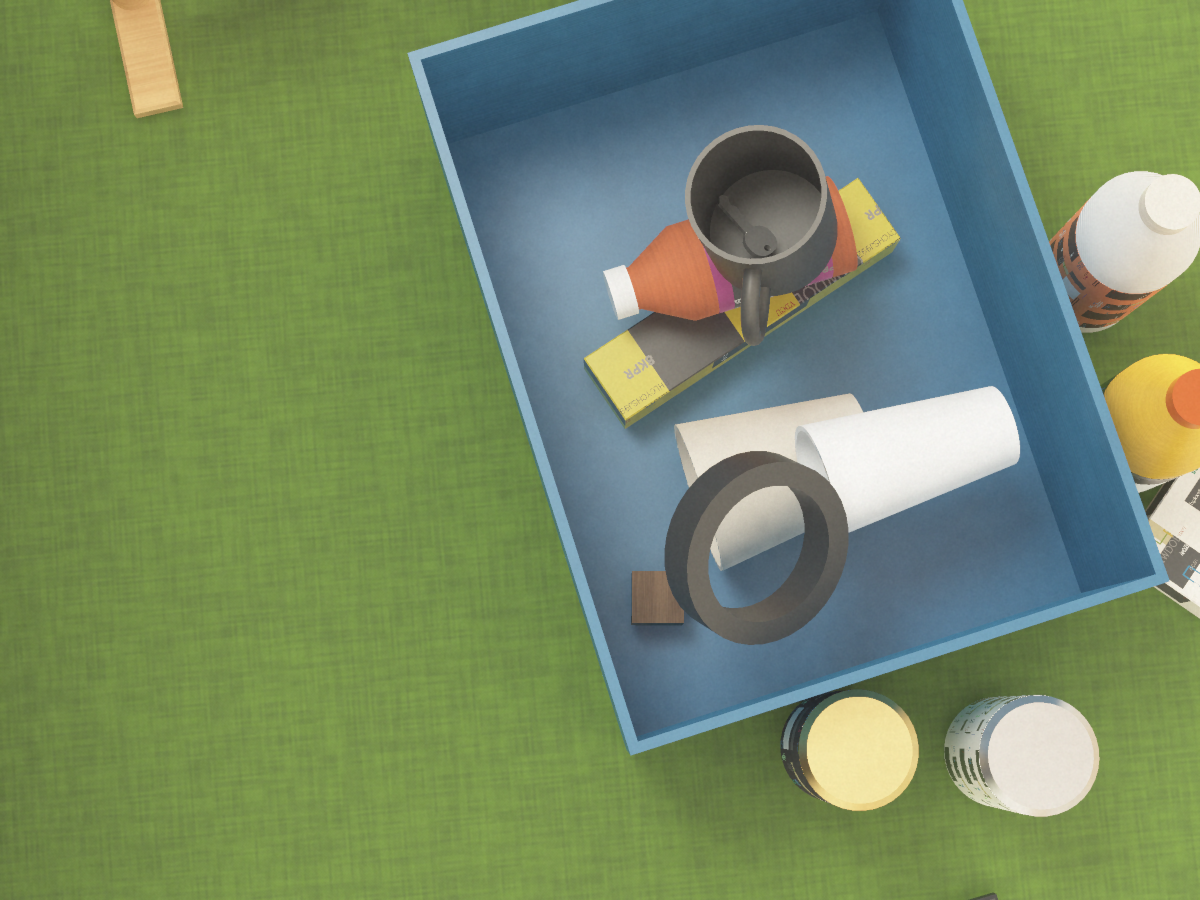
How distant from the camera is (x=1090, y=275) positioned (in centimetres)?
114.2

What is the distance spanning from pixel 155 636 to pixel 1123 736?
23.37 inches

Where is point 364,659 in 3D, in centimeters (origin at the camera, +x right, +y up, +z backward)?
(-14.4, -12.8, -122.7)

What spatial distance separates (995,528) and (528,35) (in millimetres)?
414

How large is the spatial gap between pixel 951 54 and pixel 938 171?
0.12 metres

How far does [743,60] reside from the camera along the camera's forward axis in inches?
50.15

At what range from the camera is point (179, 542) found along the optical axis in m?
1.24

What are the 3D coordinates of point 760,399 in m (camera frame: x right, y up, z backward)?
(0.100, 0.031, -1.245)

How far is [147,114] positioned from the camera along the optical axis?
1267 mm

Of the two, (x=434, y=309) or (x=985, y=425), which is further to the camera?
(x=434, y=309)

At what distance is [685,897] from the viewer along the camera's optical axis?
3.966 feet

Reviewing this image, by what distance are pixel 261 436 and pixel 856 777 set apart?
0.42 metres

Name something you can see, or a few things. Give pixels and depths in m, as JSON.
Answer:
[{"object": "cup", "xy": [910, 451], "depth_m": 1.101}, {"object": "mug", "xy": [767, 199], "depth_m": 1.152}]

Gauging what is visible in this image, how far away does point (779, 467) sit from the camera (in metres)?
1.06

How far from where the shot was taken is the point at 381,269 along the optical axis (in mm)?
1259

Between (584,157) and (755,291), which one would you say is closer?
(755,291)

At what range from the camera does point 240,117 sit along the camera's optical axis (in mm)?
1272
